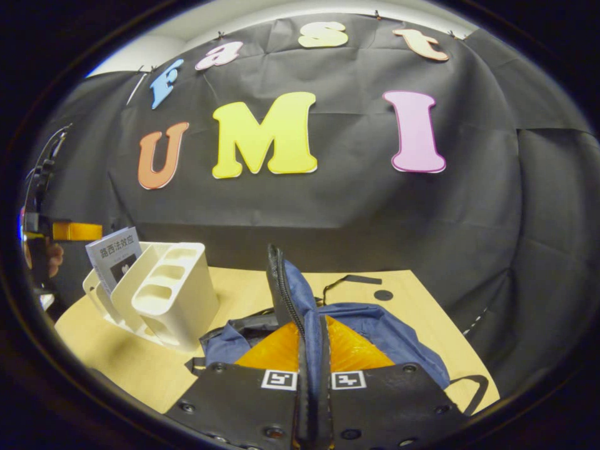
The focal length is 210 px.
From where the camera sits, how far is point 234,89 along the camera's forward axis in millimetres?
543

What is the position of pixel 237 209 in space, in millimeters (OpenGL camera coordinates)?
(-203, 59, -623)

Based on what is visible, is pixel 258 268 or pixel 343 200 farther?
pixel 258 268

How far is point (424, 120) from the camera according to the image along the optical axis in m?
0.420

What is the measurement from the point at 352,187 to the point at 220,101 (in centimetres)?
60.8

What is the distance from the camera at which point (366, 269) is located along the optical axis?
630 mm

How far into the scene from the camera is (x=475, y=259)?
46.5 centimetres

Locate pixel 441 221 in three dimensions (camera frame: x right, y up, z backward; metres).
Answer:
(0.447, 0.016, -0.514)

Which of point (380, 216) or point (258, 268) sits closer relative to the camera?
point (380, 216)

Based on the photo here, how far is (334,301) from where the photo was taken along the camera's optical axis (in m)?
0.491

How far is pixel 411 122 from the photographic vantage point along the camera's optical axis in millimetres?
438

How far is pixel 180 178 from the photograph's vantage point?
637 millimetres

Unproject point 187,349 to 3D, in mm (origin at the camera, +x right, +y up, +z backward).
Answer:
(-235, -277, -271)

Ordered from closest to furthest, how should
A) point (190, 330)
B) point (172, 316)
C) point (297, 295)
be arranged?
1. point (297, 295)
2. point (172, 316)
3. point (190, 330)

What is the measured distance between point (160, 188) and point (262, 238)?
508mm

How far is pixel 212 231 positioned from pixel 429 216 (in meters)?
0.717

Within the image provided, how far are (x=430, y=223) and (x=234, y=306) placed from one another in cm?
64.5

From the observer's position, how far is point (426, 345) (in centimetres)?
28.0

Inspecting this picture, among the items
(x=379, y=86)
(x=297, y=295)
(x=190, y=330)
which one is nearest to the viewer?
(x=297, y=295)

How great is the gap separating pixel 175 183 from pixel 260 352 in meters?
0.768

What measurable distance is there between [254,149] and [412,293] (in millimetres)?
702

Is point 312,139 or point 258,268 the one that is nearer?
point 312,139

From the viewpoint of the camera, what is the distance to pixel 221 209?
2.067 ft
